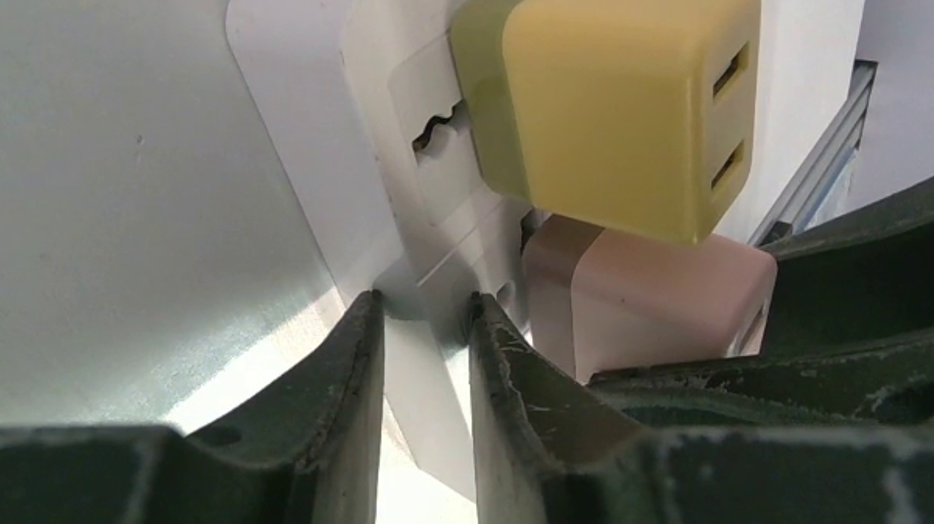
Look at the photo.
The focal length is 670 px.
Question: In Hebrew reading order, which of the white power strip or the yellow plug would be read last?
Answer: the white power strip

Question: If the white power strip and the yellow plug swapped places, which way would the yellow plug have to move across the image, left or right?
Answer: left

